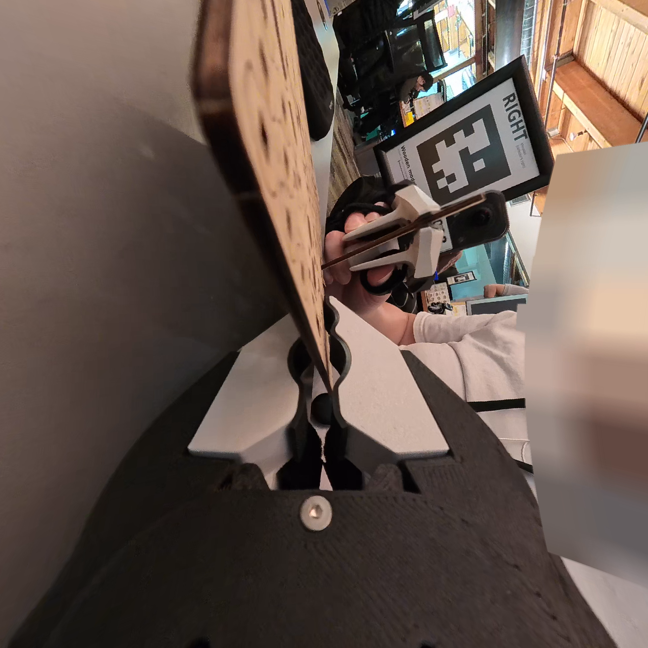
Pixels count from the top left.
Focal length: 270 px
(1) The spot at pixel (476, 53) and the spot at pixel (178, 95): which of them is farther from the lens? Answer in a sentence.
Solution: Between the spot at pixel (476, 53) and the spot at pixel (178, 95), the more distant from the lens is the spot at pixel (476, 53).
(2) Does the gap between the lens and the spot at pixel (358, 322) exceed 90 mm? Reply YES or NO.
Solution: YES.
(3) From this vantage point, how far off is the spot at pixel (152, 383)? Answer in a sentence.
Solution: The spot at pixel (152, 383) is at a depth of 85 mm.
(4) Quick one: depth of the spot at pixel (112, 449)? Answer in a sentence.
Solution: Measured from the camera, the spot at pixel (112, 449) is 72 mm away.
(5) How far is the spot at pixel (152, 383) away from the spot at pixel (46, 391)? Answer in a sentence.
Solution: Between the spot at pixel (152, 383) and the spot at pixel (46, 391), the distance is 25 mm.
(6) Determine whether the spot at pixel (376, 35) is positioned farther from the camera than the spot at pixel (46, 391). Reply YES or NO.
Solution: YES.
